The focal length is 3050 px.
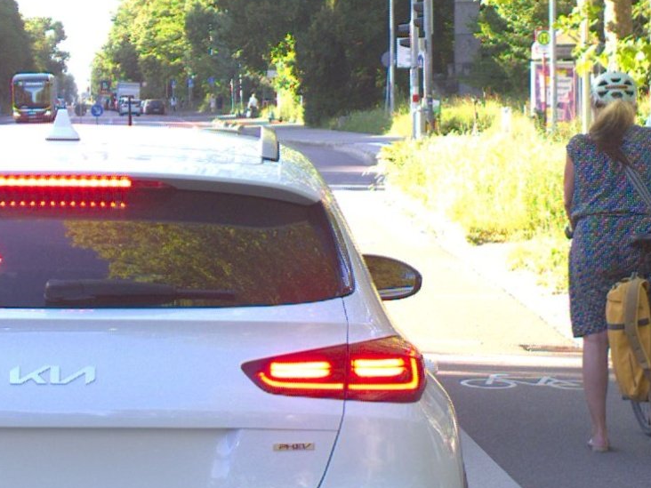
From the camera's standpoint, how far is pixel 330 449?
6218mm

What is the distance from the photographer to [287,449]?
20.3 ft

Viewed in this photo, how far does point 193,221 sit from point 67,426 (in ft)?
2.00

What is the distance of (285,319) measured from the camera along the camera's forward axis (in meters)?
6.33

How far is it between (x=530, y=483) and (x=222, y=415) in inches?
264

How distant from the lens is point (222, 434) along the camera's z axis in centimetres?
612

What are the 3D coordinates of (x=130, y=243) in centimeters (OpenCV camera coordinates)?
(-41, 0, 643)

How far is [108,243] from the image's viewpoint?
644 cm

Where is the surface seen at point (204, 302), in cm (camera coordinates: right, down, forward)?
(-25, 12, 619)

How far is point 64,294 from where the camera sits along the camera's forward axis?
622cm

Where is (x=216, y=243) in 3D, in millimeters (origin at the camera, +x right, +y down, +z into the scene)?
(-231, -1, 6473)

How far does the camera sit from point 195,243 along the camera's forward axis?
21.2 ft

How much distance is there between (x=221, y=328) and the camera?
245 inches

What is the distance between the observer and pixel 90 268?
6.17m
